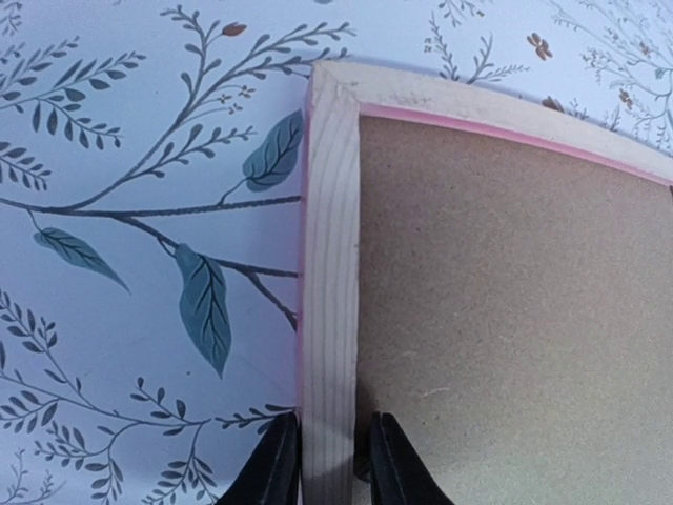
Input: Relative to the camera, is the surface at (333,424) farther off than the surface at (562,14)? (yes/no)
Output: no
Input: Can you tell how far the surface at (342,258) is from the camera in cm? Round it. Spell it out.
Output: ten centimetres
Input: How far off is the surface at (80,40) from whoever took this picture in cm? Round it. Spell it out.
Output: ten centimetres
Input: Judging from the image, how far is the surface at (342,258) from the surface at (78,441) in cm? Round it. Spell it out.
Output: eleven centimetres
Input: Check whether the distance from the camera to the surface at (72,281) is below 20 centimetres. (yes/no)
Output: yes
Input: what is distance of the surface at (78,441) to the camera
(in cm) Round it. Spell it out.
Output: nine centimetres
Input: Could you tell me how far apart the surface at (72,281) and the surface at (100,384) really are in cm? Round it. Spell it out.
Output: three centimetres
